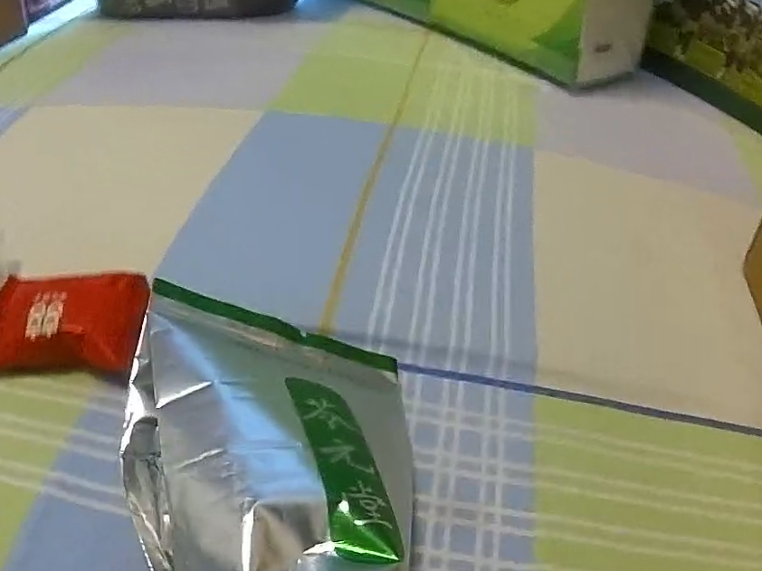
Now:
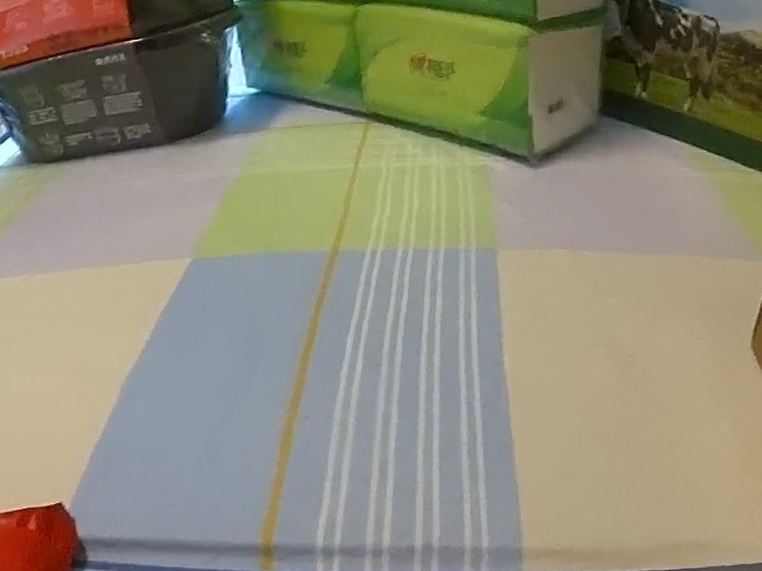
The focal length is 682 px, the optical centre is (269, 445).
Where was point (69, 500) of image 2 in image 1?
[148, 278]
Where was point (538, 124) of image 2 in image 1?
[585, 59]
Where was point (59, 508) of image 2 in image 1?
[142, 278]
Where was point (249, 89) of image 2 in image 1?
out of view
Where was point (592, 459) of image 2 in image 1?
[599, 315]
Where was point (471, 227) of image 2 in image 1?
[513, 129]
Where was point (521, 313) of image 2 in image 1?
[550, 200]
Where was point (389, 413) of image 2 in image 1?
[433, 250]
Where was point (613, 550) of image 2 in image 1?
[610, 383]
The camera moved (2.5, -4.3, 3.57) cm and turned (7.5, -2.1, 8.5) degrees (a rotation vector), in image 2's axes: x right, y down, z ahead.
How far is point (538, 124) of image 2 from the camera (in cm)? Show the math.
In image 1: (585, 59)
Lens distortion: too large to triangulate
Depth by eye ≈ 33.4 cm
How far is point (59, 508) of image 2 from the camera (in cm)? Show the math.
In image 1: (142, 278)
Lens distortion: too large to triangulate
Depth by eye ≈ 21.3 cm
